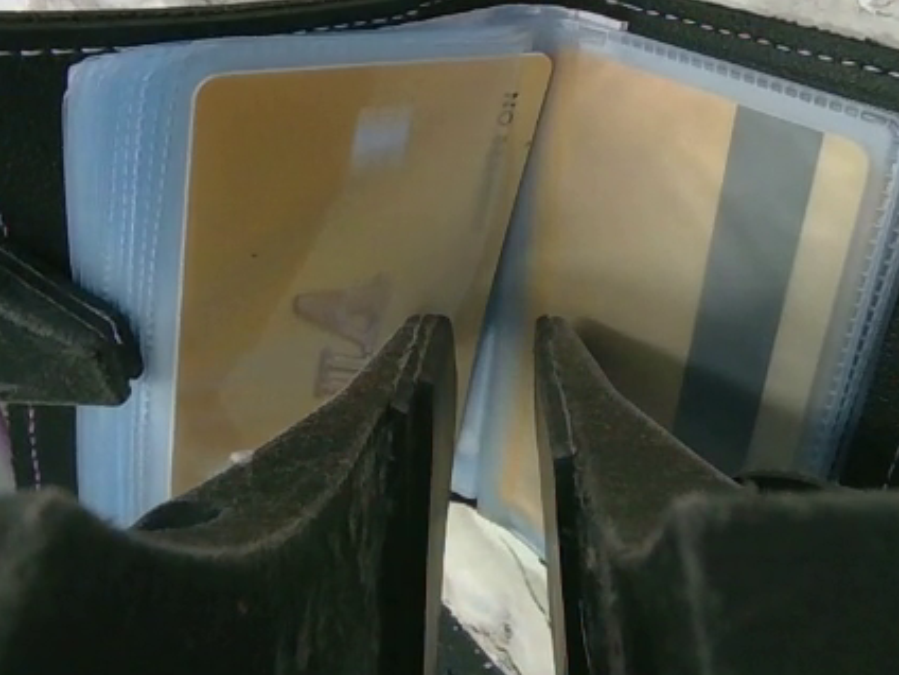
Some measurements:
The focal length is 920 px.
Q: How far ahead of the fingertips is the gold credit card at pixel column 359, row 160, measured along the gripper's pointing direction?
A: ~0.8 cm
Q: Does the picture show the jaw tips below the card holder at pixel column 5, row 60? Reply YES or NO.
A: YES
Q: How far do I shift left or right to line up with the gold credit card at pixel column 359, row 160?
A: left by 1.8 cm
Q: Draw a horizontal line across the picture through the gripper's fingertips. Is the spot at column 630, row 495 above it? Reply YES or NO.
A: NO
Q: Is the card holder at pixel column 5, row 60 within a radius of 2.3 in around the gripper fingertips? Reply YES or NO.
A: NO
